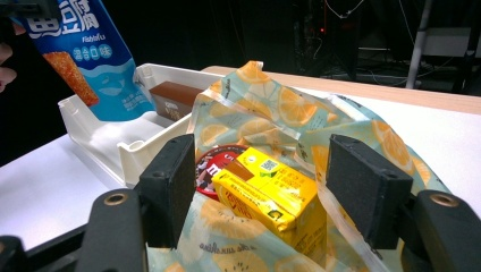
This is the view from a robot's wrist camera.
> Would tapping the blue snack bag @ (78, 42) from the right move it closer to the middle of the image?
no
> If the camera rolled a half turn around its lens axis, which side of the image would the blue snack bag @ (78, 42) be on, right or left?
right
